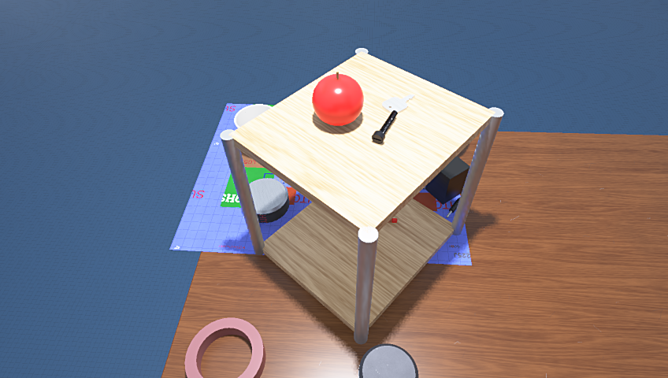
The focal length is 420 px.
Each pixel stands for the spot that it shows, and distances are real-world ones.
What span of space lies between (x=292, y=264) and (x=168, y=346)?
756mm

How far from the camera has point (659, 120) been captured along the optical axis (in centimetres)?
183.1

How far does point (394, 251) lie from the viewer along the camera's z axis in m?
0.690

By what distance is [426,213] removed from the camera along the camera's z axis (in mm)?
741

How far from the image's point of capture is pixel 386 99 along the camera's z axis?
1.836ft

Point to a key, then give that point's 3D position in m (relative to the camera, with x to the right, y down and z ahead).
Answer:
(396,104), at (0.082, -0.111, 0.547)

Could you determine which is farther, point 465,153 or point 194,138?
point 194,138

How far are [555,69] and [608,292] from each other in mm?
1781

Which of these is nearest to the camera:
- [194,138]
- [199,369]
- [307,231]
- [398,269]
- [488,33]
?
[199,369]

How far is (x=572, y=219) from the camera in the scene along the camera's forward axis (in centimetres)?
74.4

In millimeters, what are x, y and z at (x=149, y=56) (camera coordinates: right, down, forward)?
(-999, -718, 2266)

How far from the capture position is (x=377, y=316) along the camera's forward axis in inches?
24.53

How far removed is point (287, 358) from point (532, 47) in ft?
7.343

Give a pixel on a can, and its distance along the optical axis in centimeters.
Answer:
[269, 199], 74.2 centimeters

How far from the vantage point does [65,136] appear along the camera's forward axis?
1.840 metres

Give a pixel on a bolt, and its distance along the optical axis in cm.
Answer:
(380, 134), 49.2 cm

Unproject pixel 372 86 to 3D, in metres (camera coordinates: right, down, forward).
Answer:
(0.053, -0.142, 0.580)

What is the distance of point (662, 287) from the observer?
653 mm

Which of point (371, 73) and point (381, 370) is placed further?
point (371, 73)

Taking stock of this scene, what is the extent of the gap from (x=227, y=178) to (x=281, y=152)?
14.29 inches
